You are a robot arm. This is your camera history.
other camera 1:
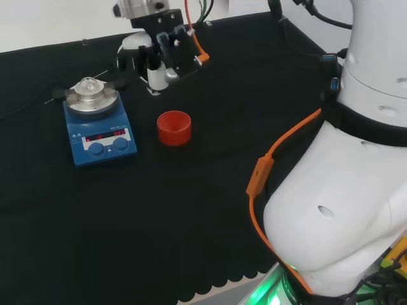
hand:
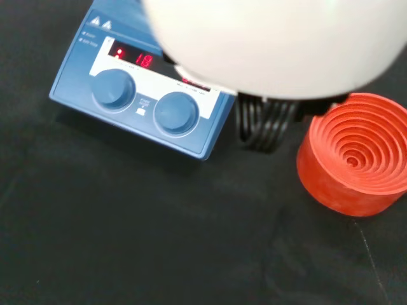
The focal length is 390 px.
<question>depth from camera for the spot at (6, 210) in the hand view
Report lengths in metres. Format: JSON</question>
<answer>{"result_m": 0.338}</answer>
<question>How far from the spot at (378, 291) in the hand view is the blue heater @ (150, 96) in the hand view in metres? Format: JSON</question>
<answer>{"result_m": 0.247}</answer>
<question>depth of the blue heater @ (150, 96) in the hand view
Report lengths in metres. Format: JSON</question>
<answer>{"result_m": 0.348}</answer>
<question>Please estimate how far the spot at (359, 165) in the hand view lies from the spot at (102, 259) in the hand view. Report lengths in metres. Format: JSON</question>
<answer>{"result_m": 0.236}</answer>
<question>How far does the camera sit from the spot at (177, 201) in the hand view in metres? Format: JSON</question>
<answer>{"result_m": 0.340}</answer>
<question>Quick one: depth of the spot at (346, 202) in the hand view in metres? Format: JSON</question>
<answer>{"result_m": 0.318}</answer>
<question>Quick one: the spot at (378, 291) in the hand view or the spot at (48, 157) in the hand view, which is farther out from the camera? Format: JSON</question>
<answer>{"result": "spot at (48, 157) in the hand view"}</answer>
